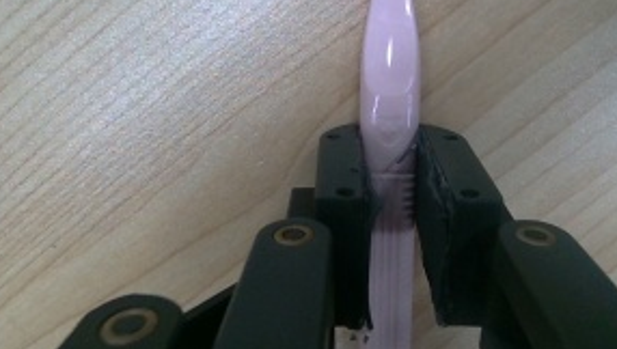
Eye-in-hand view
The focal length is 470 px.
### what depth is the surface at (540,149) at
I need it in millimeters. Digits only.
104

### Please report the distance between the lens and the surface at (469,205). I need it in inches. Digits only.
2.8

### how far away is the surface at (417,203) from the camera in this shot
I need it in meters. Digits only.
0.093

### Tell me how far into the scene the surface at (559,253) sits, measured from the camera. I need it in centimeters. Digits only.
6.6

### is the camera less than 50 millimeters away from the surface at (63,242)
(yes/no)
No

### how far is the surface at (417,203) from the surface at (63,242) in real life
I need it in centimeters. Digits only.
8.4

